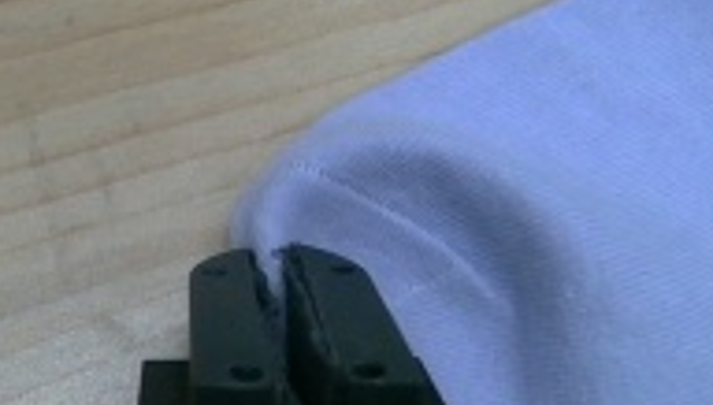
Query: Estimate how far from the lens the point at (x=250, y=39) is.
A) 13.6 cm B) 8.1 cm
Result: A
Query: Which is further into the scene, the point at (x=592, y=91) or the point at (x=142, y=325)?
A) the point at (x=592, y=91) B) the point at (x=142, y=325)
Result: A
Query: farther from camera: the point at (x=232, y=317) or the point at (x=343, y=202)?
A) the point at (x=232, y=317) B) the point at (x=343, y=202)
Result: B
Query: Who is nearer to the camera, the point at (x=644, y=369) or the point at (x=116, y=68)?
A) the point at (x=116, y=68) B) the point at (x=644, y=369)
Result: B
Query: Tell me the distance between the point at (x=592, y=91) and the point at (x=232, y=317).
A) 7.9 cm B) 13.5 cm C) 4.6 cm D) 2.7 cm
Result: A
